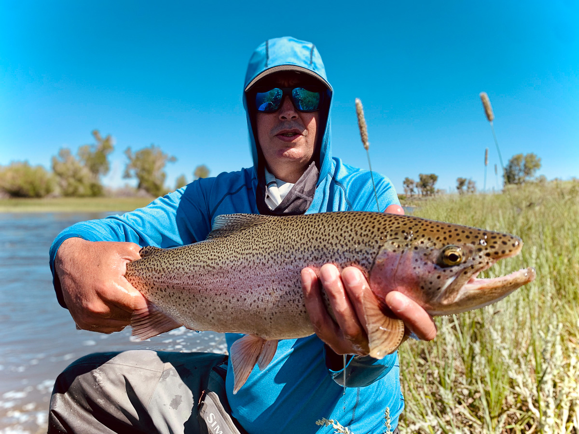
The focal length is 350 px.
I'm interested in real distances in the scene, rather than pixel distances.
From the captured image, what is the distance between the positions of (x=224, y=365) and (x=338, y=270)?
1931mm

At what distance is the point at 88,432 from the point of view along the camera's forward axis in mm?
2959

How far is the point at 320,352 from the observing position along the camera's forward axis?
2484 millimetres

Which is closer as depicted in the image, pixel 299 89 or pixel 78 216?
pixel 299 89

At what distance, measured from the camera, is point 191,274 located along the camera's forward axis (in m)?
2.13

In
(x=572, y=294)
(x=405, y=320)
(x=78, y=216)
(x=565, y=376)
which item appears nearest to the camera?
(x=405, y=320)

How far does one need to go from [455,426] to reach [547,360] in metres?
0.81

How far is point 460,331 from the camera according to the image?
140 inches

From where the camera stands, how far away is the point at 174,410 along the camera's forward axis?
2.89 m

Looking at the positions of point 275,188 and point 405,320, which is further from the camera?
point 275,188

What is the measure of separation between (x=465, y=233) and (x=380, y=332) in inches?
23.9

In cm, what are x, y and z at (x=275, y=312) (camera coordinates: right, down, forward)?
(-8, 52, 190)

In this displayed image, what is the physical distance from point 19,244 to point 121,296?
20.7 meters

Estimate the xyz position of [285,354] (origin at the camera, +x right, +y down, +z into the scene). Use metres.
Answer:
(-0.03, 0.98, 2.48)

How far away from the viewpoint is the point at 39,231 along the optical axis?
75.9 ft

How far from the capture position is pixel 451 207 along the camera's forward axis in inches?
190

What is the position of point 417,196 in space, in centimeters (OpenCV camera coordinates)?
(127, -20, 347)

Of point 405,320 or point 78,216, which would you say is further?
point 78,216

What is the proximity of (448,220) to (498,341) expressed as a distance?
2162 mm

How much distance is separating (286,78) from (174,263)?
1949 mm

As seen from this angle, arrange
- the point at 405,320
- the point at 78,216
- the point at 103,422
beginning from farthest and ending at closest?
the point at 78,216, the point at 103,422, the point at 405,320

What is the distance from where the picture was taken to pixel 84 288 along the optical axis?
2.11m

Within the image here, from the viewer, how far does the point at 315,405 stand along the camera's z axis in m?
2.40
